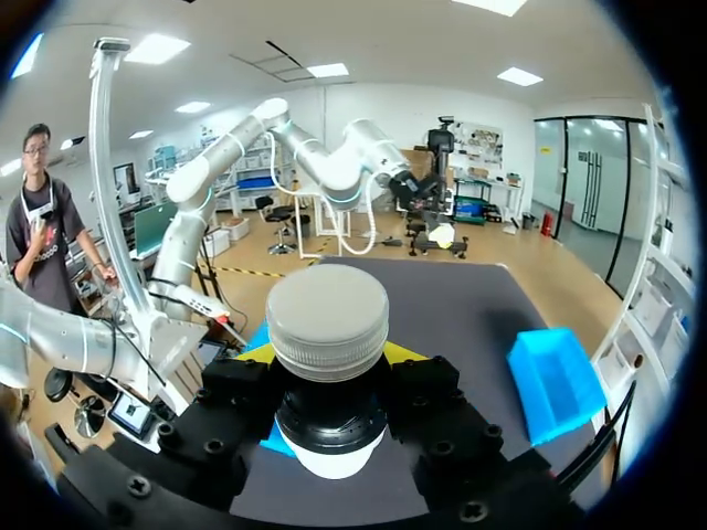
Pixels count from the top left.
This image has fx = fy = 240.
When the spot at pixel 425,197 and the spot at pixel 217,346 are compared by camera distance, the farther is the spot at pixel 217,346.
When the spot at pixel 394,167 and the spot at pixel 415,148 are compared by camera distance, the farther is the spot at pixel 415,148.
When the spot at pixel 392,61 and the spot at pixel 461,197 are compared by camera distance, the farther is the spot at pixel 461,197.
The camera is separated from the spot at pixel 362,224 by 3.60 metres.
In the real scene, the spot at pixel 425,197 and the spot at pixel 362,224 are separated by 3.16 metres, point to point.
